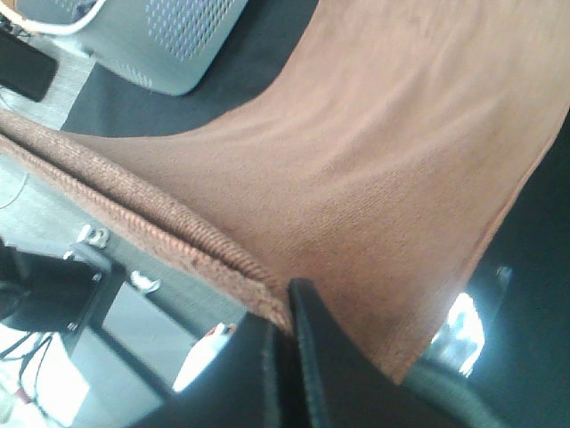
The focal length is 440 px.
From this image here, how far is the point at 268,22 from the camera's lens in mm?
618

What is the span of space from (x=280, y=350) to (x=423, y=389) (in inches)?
15.17

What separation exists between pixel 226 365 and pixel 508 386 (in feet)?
1.307

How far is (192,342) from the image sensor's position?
0.549 metres

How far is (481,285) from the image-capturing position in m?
0.418

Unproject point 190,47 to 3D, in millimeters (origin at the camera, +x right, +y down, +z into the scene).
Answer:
(-129, -204, 606)

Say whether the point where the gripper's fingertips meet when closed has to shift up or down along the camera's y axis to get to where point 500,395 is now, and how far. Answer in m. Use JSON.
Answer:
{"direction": "down", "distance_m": 0.140}

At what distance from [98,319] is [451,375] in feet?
1.523

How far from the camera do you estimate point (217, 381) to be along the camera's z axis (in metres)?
0.073

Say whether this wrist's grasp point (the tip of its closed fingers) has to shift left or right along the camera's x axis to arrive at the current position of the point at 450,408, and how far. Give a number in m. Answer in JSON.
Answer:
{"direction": "right", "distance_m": 0.149}

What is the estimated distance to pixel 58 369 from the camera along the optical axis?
0.638 m

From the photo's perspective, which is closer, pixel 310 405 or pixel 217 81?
pixel 310 405

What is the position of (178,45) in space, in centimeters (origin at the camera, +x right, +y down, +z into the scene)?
(-14.1, -20.2, 59.2)

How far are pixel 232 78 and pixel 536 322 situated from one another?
0.464 meters

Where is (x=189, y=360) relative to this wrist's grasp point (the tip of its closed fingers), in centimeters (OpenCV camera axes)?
(-11.6, 16.5, 42.3)

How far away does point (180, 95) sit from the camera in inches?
26.00

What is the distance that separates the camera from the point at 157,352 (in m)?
0.569

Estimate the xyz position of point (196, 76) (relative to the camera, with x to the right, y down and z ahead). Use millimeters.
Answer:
(-126, -174, 636)

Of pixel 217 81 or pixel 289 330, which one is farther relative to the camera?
pixel 217 81

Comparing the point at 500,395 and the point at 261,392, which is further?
the point at 500,395

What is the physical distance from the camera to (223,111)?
61.7cm

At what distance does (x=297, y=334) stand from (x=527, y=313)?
0.378 meters

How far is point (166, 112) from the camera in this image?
66.5 cm

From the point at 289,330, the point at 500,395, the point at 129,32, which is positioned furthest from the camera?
the point at 129,32

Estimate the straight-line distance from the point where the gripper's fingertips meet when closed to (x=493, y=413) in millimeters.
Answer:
362

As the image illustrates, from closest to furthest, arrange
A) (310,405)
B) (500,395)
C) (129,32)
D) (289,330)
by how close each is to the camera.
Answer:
(310,405) → (289,330) → (500,395) → (129,32)

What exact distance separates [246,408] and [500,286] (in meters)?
0.405
